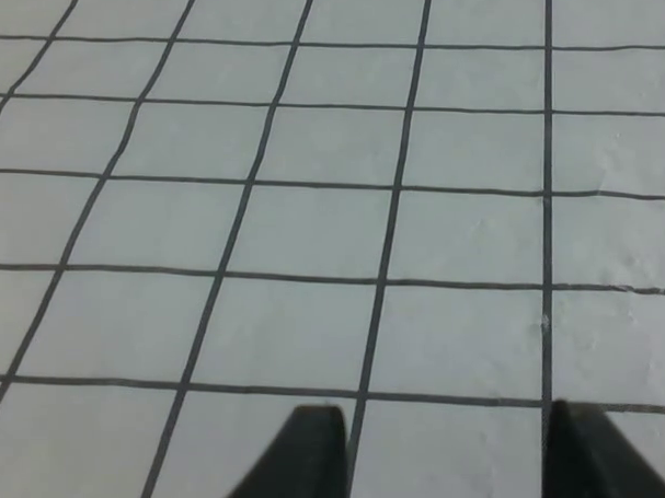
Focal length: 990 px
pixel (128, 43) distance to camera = 36.7 cm
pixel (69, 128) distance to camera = 33.3 cm
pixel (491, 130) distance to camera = 31.4 cm
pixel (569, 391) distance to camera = 24.1 cm
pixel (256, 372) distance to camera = 25.4 cm
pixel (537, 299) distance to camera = 26.3 cm
